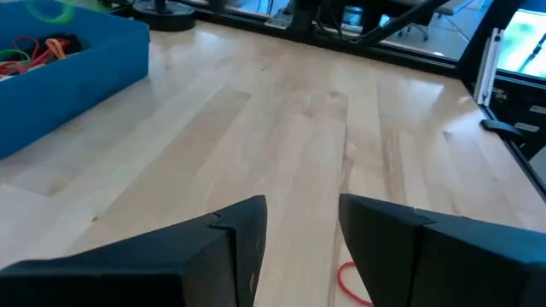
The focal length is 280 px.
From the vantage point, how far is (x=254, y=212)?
81 millimetres

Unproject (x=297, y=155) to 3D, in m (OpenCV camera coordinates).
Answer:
(0.024, -0.001, 0.307)

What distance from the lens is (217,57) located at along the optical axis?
19.12 inches

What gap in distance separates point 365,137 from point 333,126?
0.042 m

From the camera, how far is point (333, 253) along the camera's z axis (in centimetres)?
22.1

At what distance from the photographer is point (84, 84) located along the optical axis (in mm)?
302

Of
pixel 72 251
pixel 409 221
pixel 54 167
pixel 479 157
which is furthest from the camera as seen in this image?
pixel 479 157

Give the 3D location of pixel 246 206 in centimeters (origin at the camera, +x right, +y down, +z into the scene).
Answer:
(-0.9, 1.5, 8.5)

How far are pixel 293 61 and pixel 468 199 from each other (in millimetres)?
362

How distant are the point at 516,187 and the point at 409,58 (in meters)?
0.352

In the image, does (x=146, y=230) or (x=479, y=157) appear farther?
(x=479, y=157)

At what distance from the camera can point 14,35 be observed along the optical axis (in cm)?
37.7

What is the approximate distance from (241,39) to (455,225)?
58.1cm

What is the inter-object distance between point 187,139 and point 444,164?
0.302 meters

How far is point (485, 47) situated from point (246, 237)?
2.150ft

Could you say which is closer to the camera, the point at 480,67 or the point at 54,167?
the point at 54,167

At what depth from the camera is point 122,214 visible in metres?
0.223

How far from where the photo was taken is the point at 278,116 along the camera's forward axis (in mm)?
362

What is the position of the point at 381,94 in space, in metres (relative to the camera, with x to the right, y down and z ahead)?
(0.178, -0.104, 0.459)

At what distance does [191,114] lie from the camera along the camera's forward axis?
0.339 meters

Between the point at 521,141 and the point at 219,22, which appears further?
the point at 219,22

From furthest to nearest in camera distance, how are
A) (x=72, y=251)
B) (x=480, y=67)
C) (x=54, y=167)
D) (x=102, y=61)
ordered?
(x=480, y=67) → (x=102, y=61) → (x=54, y=167) → (x=72, y=251)

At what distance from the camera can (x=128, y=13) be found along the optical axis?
1.914 ft
